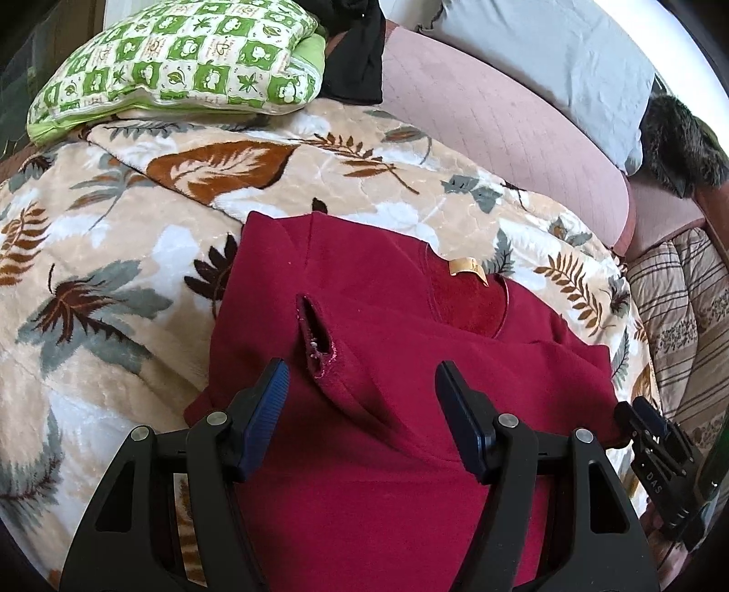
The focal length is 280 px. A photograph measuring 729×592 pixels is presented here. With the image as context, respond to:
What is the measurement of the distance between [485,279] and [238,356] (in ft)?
0.765

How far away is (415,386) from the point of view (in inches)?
6.65

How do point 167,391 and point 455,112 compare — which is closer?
point 167,391

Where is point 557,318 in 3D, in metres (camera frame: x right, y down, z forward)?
(0.238, 0.025, 0.280)

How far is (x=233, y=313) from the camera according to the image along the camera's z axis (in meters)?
0.148

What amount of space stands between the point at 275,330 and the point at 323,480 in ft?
0.292

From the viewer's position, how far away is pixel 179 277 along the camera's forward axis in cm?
17.9

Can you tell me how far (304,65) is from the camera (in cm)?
27.1

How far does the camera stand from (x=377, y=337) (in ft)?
0.591

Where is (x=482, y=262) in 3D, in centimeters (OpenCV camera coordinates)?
(13.6, -4.0, 29.3)

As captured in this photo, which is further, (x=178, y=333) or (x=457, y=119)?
(x=457, y=119)

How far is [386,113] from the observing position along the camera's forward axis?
0.352 m

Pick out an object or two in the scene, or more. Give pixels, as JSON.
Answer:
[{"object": "leaf-print blanket", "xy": [114, 255]}, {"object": "green checked pillow", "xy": [182, 64]}, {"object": "sleeve cuff", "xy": [319, 346]}]

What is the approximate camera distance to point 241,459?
6.3cm

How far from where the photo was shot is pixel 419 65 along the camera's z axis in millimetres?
317

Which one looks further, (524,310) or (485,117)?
(485,117)

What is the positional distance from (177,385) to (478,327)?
0.241 m
